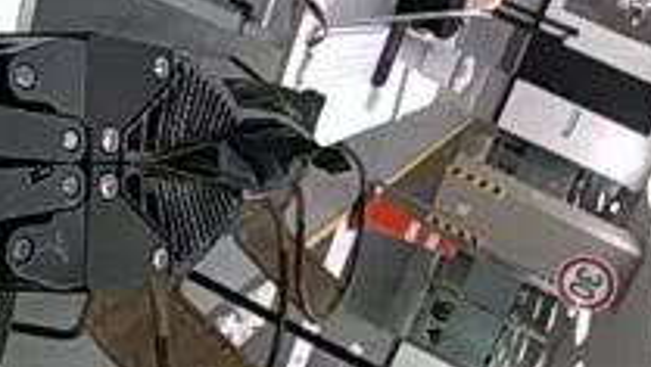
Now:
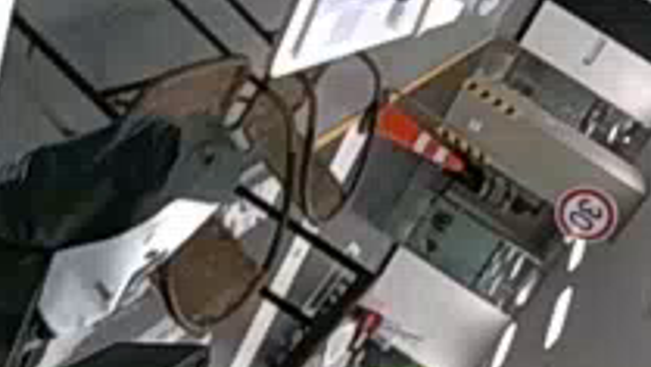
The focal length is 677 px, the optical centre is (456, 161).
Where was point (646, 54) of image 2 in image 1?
[621, 119]
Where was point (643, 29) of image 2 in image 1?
[614, 96]
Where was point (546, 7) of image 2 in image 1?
[518, 86]
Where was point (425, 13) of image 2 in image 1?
[401, 97]
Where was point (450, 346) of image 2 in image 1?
out of view
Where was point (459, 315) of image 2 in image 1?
out of view
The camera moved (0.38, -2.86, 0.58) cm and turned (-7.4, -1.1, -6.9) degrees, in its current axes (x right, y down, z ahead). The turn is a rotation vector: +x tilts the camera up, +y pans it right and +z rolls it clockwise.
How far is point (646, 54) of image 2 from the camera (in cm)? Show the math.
Match in image 1: (621, 119)
Lens distortion: small
Corrected for the turn = (621, 119) rotated by (7.4, 1.1, 6.9) degrees = (647, 51)
Shift in y = 51 - 54 = -3 px, too small to triangulate
Depth: about 853.2 cm
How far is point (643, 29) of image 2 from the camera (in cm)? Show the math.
Match in image 1: (614, 96)
Lens distortion: small
Corrected for the turn = (614, 96) rotated by (7.4, 1.1, 6.9) degrees = (643, 27)
Shift in y = 27 - 29 = -2 px, too small to triangulate
Depth: about 846.7 cm
